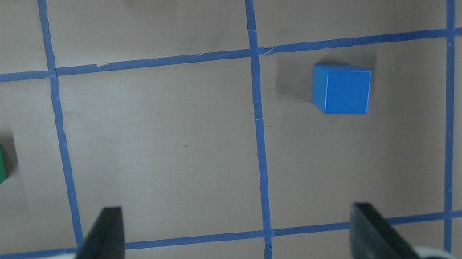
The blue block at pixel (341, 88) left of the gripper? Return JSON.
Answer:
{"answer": false}
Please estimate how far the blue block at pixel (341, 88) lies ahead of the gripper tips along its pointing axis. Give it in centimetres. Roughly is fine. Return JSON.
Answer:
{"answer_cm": 25}
